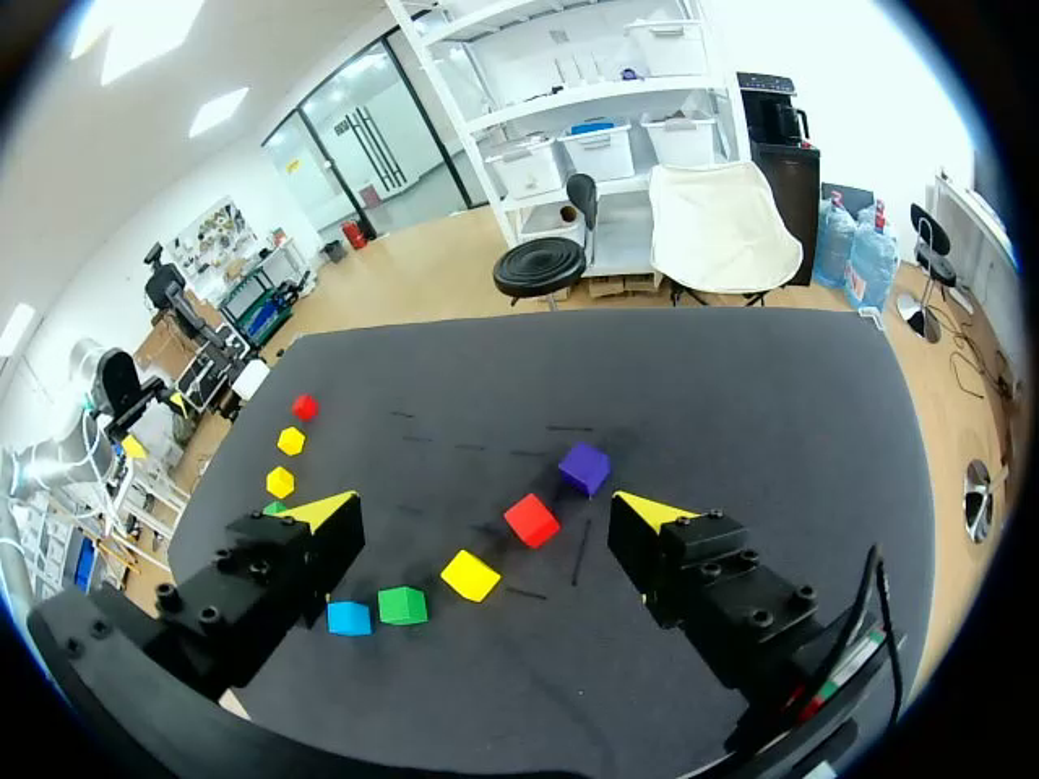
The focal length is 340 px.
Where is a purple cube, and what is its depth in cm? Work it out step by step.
Pixel: (585, 469)
Endpoints: (573, 485), (598, 448)
Span in the image = √((598 − 573)² + (485 − 448)²) = 45 px
Physical span ≈ 3.5 cm
Depth = focal length × physical span ÷ span in the image = 340 × 3.5 ÷ 45 = 26.4 cm
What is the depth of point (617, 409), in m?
0.318
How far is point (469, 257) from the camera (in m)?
2.576
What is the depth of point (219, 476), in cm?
52.0
